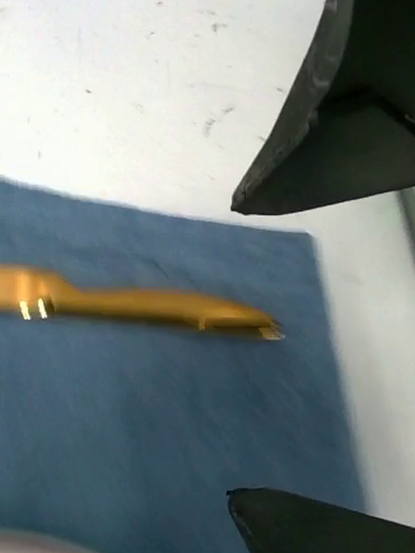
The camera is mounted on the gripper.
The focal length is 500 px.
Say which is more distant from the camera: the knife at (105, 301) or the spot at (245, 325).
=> the spot at (245, 325)
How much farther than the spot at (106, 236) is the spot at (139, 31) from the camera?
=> about 7.7 centimeters
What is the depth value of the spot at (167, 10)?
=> about 31.7 centimeters
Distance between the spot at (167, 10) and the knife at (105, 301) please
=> about 20.4 centimeters
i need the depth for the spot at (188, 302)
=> about 22.4 centimeters
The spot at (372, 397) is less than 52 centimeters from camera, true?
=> yes
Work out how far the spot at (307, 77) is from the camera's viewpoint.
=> about 9.4 centimeters
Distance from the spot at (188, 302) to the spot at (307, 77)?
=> about 14.1 centimeters
